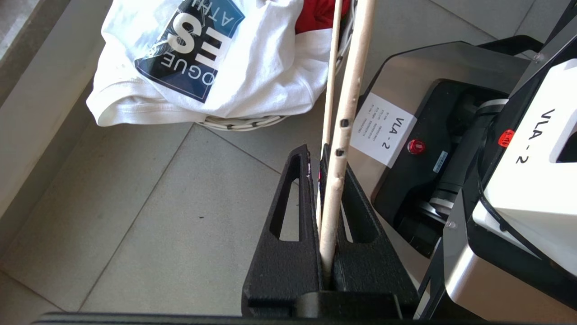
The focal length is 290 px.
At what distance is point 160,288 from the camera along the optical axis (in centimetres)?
74.6

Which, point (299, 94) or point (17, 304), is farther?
point (17, 304)

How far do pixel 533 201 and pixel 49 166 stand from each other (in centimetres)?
92.8

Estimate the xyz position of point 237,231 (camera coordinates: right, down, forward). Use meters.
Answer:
(-0.131, 0.177, 0.750)

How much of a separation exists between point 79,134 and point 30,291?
415 millimetres

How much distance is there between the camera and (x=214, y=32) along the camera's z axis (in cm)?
37.7

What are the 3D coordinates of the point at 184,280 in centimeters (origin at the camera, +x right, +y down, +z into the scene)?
(-26.7, 30.1, 74.6)

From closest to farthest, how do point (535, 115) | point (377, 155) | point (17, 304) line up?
point (535, 115) < point (377, 155) < point (17, 304)

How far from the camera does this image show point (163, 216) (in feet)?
2.47

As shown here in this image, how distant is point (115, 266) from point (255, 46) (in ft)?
2.27

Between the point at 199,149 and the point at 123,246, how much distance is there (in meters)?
0.32

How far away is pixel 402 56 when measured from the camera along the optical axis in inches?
20.26

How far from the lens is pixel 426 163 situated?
0.52m

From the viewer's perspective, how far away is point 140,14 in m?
0.38

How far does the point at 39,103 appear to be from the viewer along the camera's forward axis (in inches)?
23.94

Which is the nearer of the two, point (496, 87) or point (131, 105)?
point (131, 105)

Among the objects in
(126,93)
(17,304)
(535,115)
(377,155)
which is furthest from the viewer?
(17,304)

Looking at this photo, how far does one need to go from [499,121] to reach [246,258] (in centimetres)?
60.8

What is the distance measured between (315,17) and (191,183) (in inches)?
20.10

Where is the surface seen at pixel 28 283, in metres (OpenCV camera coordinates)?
(-0.658, 0.305, 0.738)

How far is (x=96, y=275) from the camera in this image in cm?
74.5

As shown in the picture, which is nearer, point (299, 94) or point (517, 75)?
point (299, 94)

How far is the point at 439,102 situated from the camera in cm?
51.8
